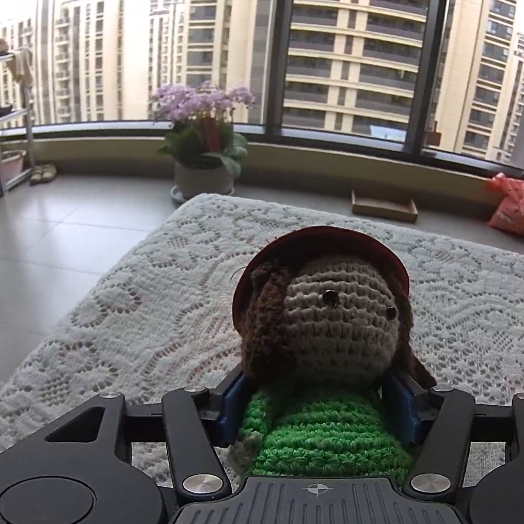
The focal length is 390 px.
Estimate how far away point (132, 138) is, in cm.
167.5
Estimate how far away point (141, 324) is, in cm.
20.4
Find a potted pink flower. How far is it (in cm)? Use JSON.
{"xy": [204, 145], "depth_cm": 144.4}
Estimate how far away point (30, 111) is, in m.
1.548
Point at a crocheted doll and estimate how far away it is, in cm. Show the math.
Location: (321, 313)
Endpoints: (241, 351), (412, 355)
Span in pixels = sqrt((412 - 241)**2 + (355 - 351)**2) = 171 px
Actual span ~ 5.4 cm
Depth = focal length * actual span / span in pixels = 390 * 5.4 / 171 = 12.3 cm
